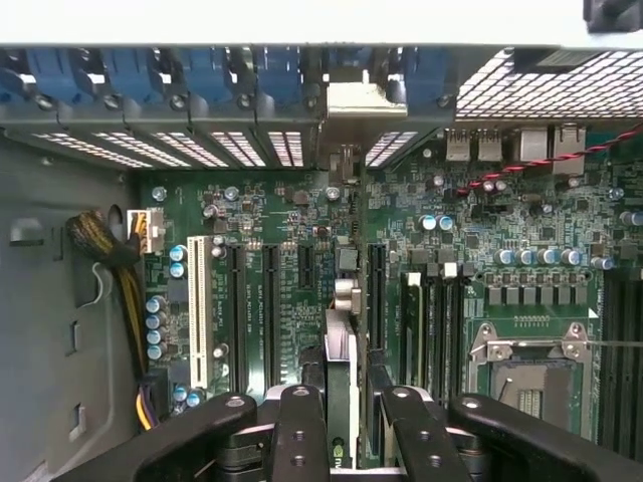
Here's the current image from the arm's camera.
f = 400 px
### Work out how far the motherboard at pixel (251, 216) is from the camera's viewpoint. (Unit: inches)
The camera is 9.2in from the motherboard at pixel (251, 216).

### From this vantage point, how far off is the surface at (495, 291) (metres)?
0.230m from the camera.

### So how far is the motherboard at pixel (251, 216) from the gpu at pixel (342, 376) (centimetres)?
roughly 12.9cm

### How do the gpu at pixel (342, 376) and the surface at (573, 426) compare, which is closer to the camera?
The gpu at pixel (342, 376) is nearer.

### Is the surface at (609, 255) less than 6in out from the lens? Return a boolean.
False

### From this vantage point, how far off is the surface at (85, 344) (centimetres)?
Depth: 18.9cm.

